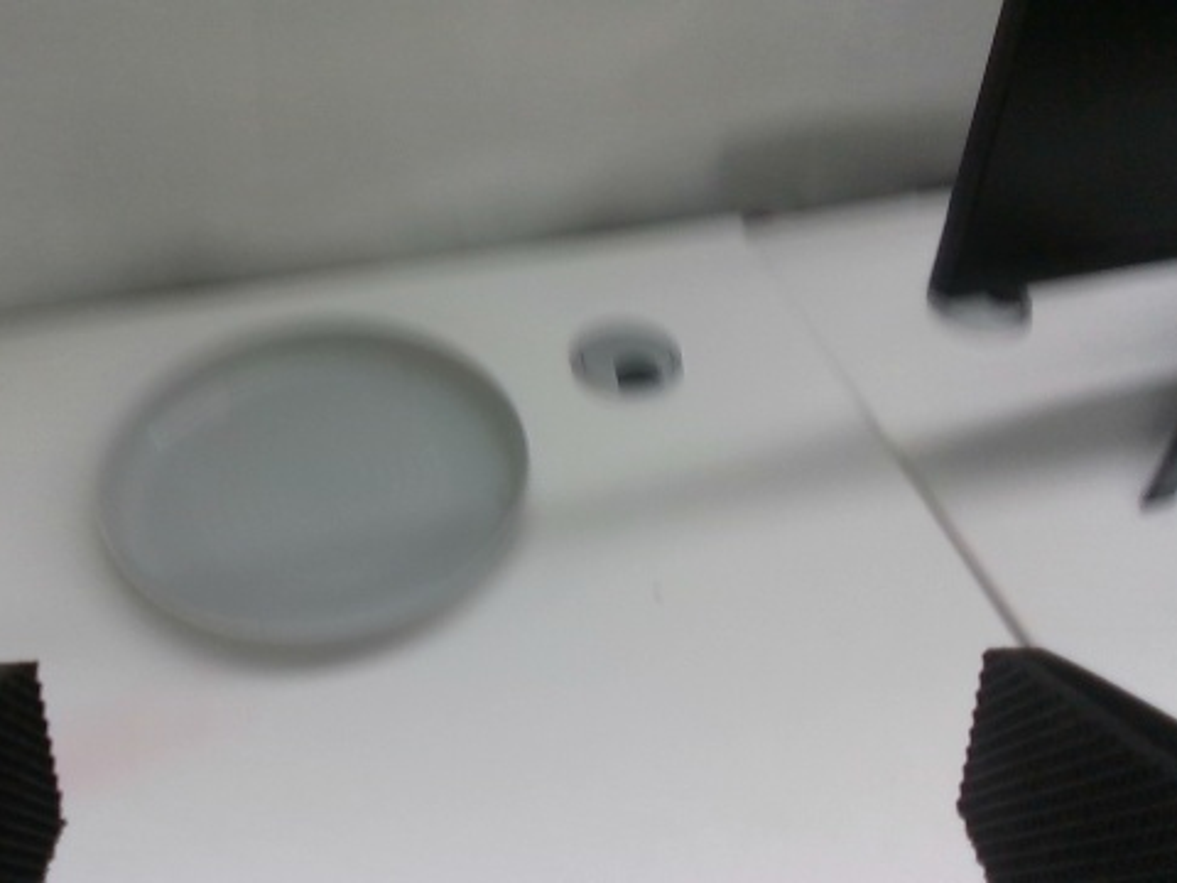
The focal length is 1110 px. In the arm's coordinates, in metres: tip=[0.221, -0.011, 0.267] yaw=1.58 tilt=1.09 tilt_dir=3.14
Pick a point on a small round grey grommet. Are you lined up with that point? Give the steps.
Small round grey grommet: pixel (624, 354)
Going straight down, the gripper lands: below the picture
Error right in the picture ~ 0.075 m
Error up in the picture ~ 0.348 m
Picture right, in the arm's axes = (cos(yaw), sin(yaw)) = (cos(1.58), sin(1.58)) = (-0.009, 1.000)
Picture up, in the arm's axes = (-sin(yaw), cos(yaw)) = (-1.000, -0.009)
Move = error right * picture right + error up * picture up = 0.075 * (-0.009, 1.000) + 0.348 * (-1.000, -0.009) = (-0.349, 0.072) m
Goal = tip + move = (0.221, -0.011) + (-0.349, 0.072) = (-0.128, 0.061) m
Length of the move = sqrt((-0.349)**2 + 0.072**2) = 0.356 m
Lined up (within 0.02 m)? 0.356 >= 0.02, so no
